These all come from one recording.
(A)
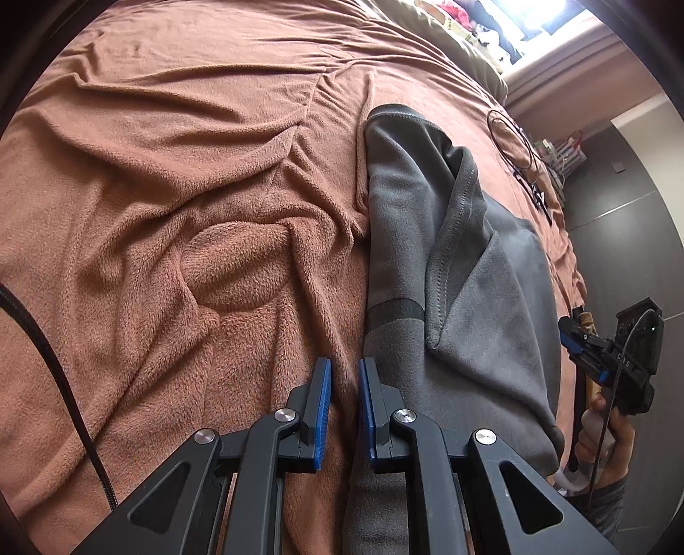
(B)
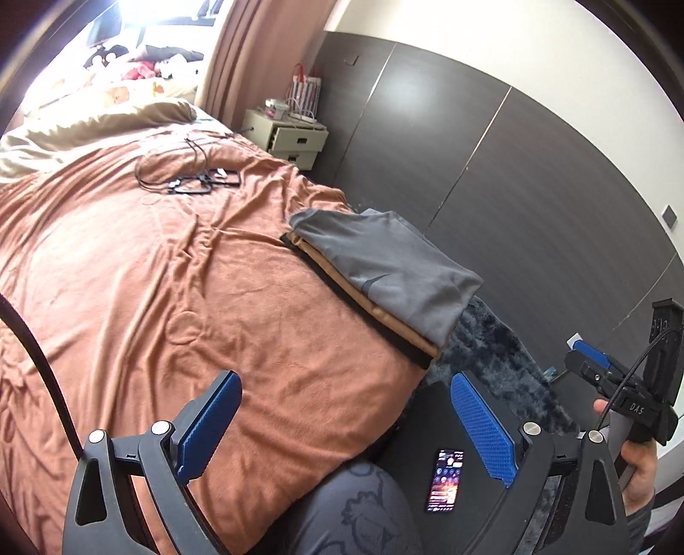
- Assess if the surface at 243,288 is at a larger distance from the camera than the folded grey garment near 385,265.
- no
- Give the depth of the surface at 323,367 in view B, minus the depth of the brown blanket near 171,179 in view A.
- 261 mm
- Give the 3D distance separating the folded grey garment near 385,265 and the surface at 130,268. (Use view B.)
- around 457 mm
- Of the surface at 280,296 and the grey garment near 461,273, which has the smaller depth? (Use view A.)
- the surface at 280,296
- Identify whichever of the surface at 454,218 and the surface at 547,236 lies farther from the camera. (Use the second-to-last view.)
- the surface at 547,236
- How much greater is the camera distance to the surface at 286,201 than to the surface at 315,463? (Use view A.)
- around 69 mm
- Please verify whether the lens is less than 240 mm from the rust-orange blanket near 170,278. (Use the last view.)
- no
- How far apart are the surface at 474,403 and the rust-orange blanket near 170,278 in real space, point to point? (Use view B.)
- around 423 mm
